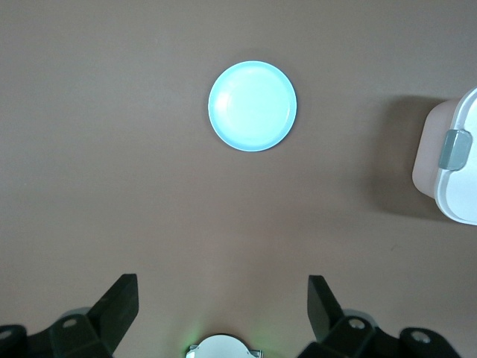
For the blue plate near (251, 107), the width is 186 mm.
